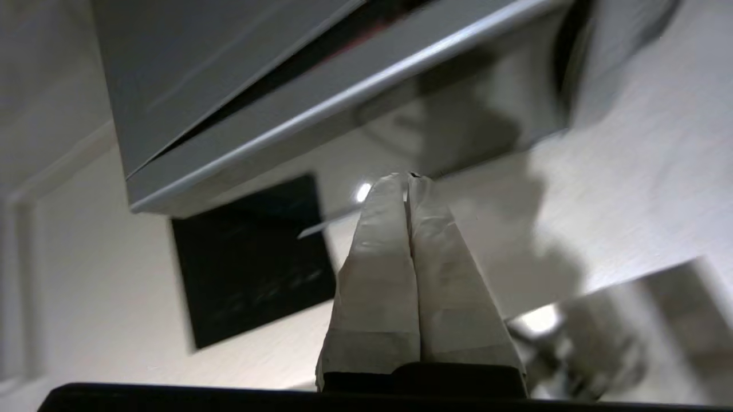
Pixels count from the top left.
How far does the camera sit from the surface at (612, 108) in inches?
16.3 inches

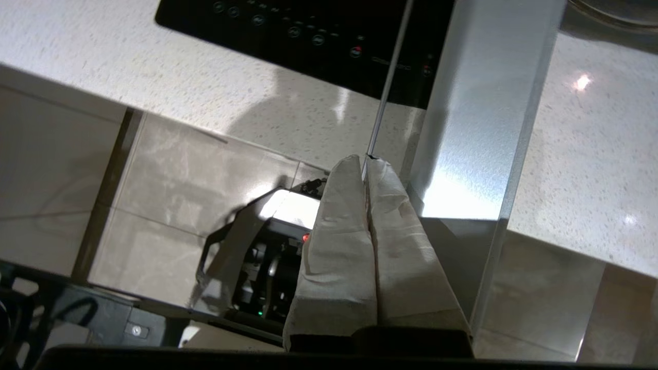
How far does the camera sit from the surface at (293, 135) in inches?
15.4 inches

